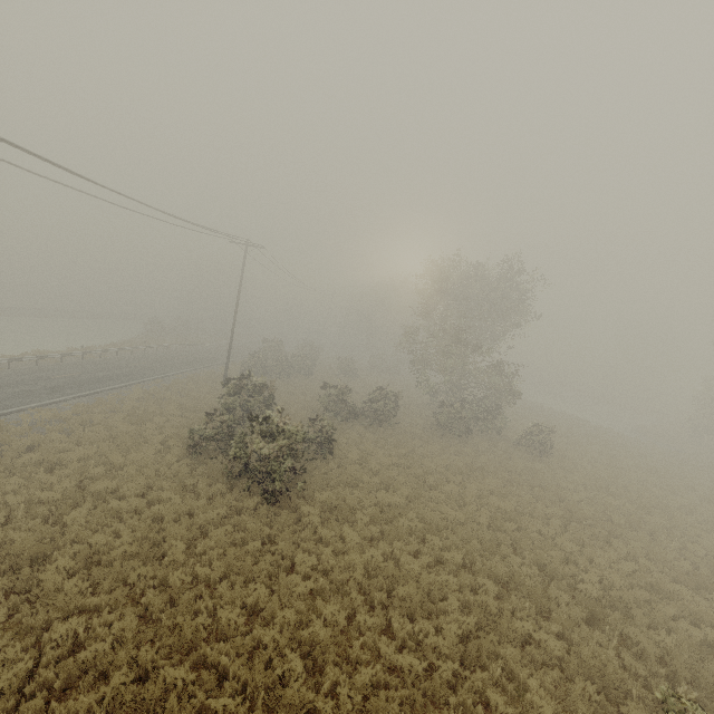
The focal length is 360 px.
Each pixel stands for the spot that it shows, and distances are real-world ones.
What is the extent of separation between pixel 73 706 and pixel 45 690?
59 cm

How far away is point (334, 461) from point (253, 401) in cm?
558

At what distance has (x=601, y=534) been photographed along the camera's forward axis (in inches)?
586

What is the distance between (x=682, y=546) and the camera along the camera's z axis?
15359 millimetres

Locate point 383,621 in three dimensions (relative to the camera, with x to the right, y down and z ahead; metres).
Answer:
(0.64, 6.52, 8.78)

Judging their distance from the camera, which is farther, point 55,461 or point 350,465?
point 350,465

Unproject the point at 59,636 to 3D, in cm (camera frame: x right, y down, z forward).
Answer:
(-592, 557, 711)

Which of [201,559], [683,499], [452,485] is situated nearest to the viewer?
[201,559]

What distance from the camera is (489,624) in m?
9.50

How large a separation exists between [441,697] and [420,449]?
14470 millimetres

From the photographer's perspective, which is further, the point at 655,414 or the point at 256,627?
the point at 655,414

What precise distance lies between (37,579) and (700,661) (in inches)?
653

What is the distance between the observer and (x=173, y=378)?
3000 centimetres

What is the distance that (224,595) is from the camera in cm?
874

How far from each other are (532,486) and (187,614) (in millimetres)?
17516

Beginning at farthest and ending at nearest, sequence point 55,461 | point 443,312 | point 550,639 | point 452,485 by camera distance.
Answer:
point 443,312 → point 452,485 → point 55,461 → point 550,639

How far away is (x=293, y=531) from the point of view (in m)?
12.2

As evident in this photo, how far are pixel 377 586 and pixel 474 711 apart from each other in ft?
11.2

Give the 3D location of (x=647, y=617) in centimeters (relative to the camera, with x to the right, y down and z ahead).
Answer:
(861, 772, 1058)

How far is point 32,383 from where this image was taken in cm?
2195

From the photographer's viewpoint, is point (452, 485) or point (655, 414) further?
point (655, 414)
